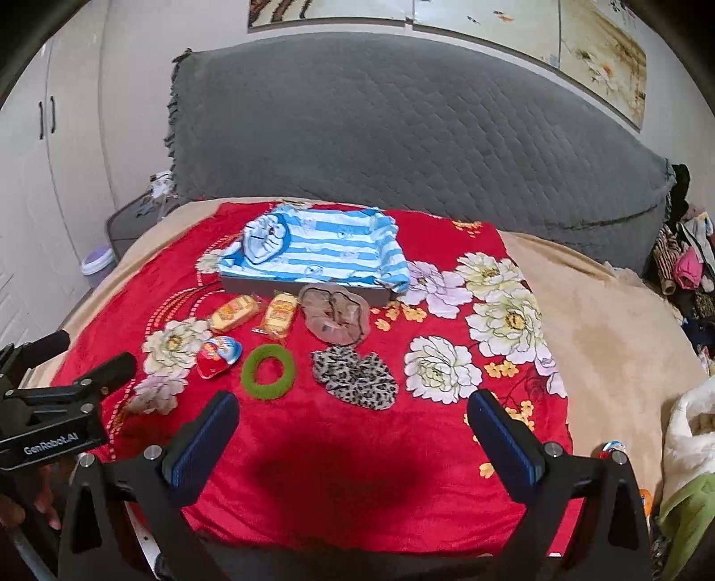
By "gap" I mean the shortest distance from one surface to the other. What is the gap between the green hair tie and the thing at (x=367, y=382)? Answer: 3 cm
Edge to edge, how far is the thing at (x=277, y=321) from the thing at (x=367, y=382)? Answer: 8 cm
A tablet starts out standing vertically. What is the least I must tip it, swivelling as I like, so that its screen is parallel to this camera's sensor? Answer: 39 deg
